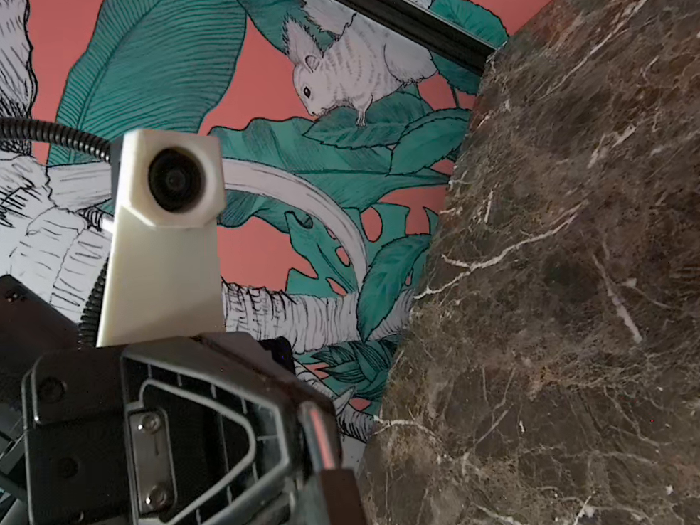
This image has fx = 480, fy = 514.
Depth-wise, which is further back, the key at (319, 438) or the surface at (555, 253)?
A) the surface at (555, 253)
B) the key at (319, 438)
A) the surface at (555, 253)
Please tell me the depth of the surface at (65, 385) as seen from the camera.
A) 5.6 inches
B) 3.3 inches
A) 5.6 inches
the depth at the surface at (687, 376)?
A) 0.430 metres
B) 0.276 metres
B) 0.276 metres
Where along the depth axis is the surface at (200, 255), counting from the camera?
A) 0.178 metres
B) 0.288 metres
A) 0.178 metres
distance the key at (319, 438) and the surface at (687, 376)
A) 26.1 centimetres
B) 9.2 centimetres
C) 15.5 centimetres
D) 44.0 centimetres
A) 26.1 centimetres
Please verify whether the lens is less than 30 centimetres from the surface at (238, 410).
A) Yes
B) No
A) Yes
